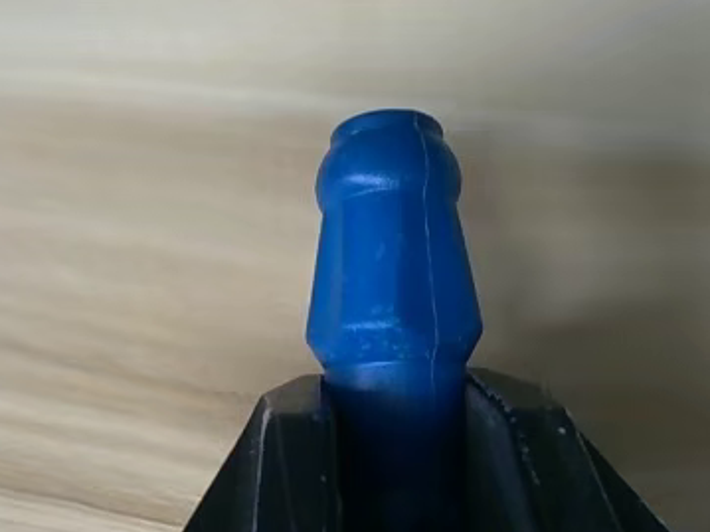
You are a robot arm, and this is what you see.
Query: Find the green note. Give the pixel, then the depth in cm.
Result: I'd need a view that shows the green note, and this one doesn't.
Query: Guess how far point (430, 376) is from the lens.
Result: 8.9 cm
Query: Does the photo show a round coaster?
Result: No
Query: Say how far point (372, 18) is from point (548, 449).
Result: 11.8 cm
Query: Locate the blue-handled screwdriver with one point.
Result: (390, 329)
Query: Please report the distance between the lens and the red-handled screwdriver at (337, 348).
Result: There isn't a red-handled screwdriver in this view.
